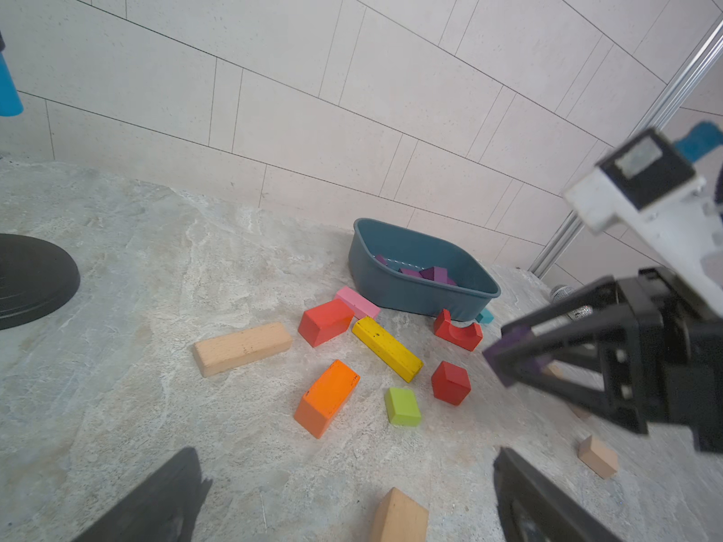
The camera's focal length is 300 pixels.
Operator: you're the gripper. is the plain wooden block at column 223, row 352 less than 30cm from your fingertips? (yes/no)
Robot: Yes.
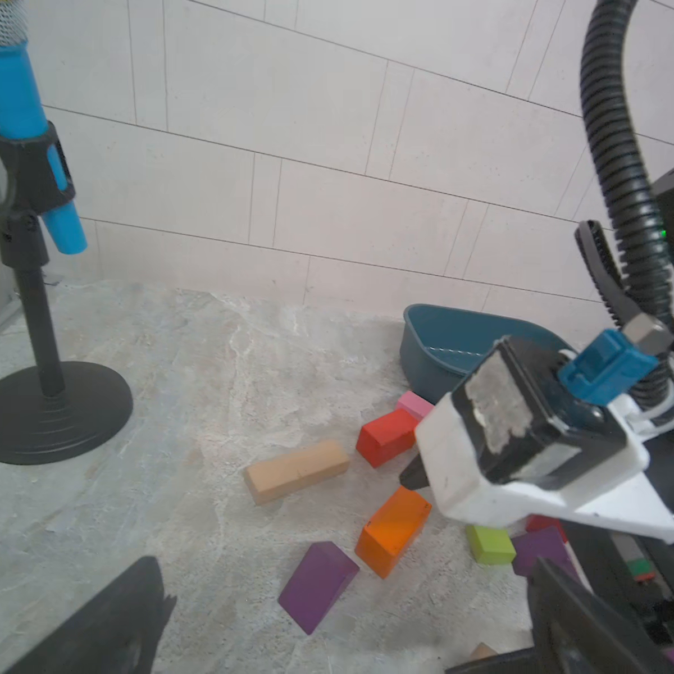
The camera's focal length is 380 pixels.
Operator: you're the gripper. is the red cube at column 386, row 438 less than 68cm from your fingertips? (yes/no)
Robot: Yes.
